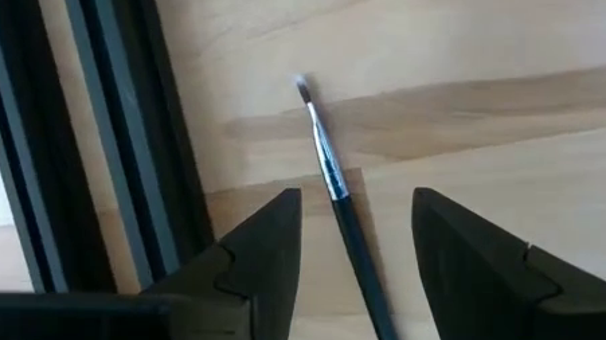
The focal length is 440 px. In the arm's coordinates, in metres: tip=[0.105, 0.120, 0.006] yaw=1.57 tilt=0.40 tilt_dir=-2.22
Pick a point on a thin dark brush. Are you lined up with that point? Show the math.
Thin dark brush: at (332, 187)
Spot straight below the gripper: (364, 184)
Error right in the picture ~ -0.010 m
Error up in the picture ~ -0.002 m
Picture right, in the arm's axes = (cos(yaw), sin(yaw)) = (cos(1.57), sin(1.57)) = (0.001, 1.000)
Picture up, in the arm's axes = (-sin(yaw), cos(yaw)) = (-1.000, 0.001)
Move = error right * picture right + error up * picture up = -0.010 * (0.001, 1.000) + (-0.002) * (-1.000, 0.001) = (0.002, -0.010) m
Target = tip + move = (0.105, 0.120) + (0.002, -0.010) = (0.107, 0.110) m
Length of the move = sqrt(0.002**2 + (-0.010)**2) = 0.010 m
Lined up (within 0.02 m)? 0.010 < 0.02, so yes
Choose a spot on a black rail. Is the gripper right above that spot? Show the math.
Black rail: at (90, 86)
Spot straight below the gripper: (364, 184)
Error right in the picture ~ -0.094 m
Error up in the picture ~ 0.029 m
Picture right, in the arm's axes = (cos(yaw), sin(yaw)) = (cos(1.57), sin(1.57)) = (0.001, 1.000)
Picture up, in the arm's axes = (-sin(yaw), cos(yaw)) = (-1.000, 0.001)
Move = error right * picture right + error up * picture up = -0.094 * (0.001, 1.000) + 0.029 * (-1.000, 0.001) = (-0.029, -0.094) m
Target = tip + move = (0.105, 0.120) + (-0.029, -0.094) = (0.076, 0.026) m
Length of the move = sqrt((-0.029)**2 + (-0.094)**2) = 0.098 m
Lined up (within 0.02 m)? 0.098 >= 0.02, so no
